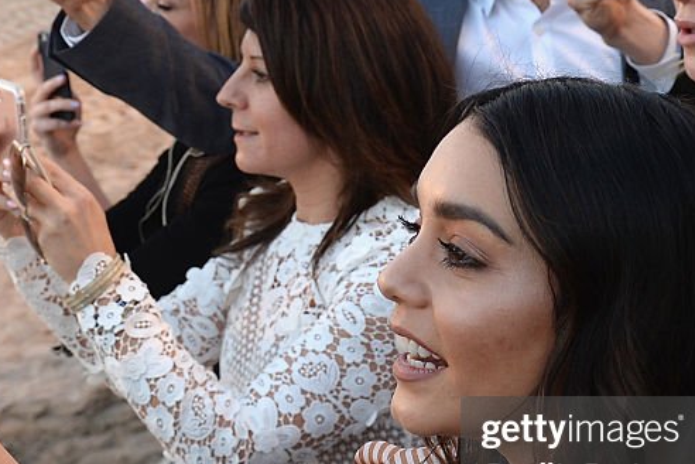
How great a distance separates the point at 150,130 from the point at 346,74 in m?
6.82

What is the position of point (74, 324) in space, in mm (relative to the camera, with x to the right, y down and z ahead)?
(-500, 169, 2627)

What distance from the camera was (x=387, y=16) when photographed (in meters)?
2.68

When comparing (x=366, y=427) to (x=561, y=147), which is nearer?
(x=561, y=147)

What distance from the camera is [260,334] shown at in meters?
2.63

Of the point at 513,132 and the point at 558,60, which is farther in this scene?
the point at 558,60

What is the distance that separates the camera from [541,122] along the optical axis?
1542mm

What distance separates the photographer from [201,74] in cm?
332

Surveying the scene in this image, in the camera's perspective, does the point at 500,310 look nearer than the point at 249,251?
Yes

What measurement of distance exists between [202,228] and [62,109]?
0.56 m

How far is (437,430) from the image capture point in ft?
5.09

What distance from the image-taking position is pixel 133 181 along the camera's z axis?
8.35 m

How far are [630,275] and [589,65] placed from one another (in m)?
2.20

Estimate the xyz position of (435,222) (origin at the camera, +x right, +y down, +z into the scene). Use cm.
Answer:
(10, -1, 158)

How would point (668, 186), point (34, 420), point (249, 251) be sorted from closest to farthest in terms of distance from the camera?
point (668, 186)
point (249, 251)
point (34, 420)

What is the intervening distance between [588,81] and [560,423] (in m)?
0.38

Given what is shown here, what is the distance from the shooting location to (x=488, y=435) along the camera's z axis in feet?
4.99

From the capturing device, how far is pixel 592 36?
3.68 meters

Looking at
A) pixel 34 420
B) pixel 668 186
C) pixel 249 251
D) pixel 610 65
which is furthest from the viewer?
pixel 34 420

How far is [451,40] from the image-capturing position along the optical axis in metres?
3.68

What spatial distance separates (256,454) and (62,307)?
0.57 m

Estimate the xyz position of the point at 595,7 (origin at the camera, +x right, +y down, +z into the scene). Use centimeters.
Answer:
(49, -44, 289)

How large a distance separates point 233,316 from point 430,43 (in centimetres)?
63
